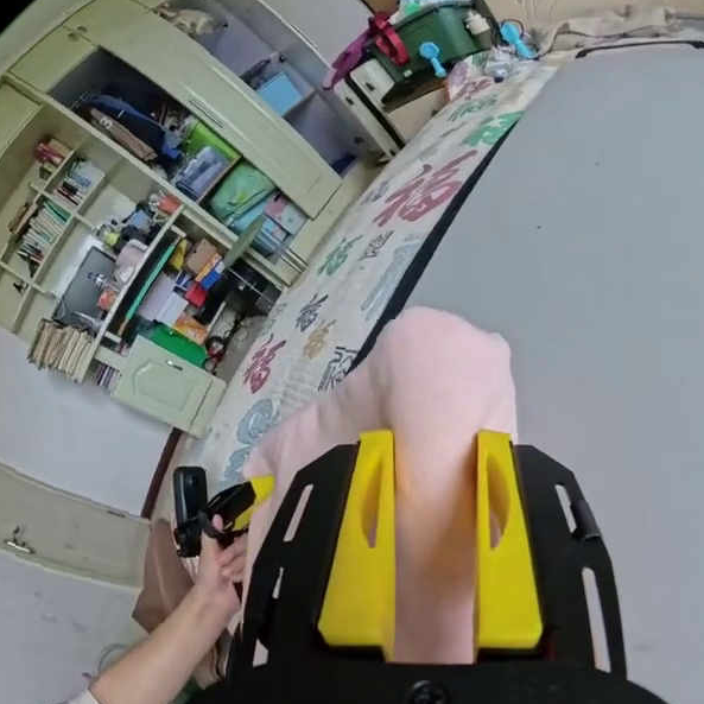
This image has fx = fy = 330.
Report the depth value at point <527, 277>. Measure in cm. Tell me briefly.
Point <527, 277> has a depth from the camera of 33.4 cm.

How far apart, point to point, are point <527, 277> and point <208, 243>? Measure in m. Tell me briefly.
Measured in 3D, the distance from point <527, 277> to point <208, 243> is 2.587 m.

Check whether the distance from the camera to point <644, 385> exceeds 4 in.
yes

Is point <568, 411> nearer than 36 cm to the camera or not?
yes

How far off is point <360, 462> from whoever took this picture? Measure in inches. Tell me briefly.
Point <360, 462> appears at a camera distance of 3.9 in.

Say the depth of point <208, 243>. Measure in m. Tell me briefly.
From where the picture was taken, point <208, 243> is about 2.460 m away.

